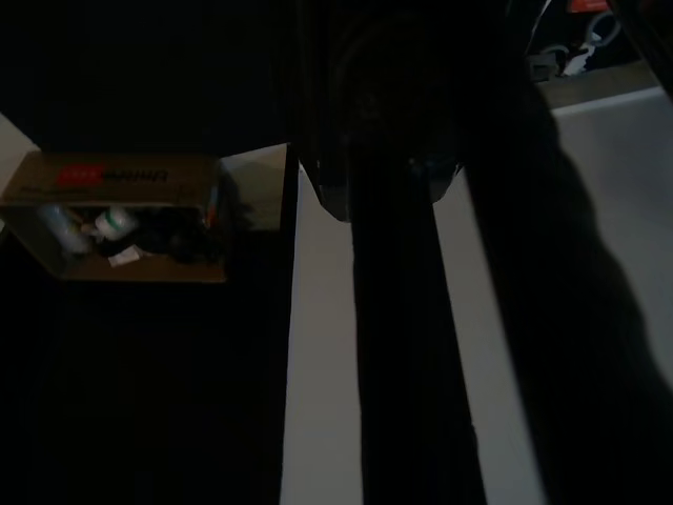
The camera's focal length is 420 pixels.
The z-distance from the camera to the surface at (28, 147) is 0.814 m.
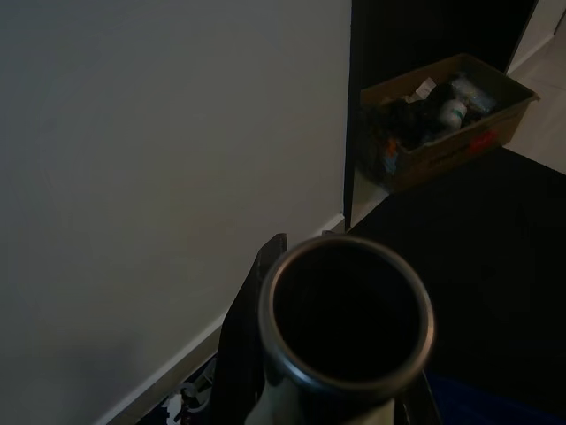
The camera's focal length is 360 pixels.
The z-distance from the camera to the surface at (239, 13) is 0.342 m.
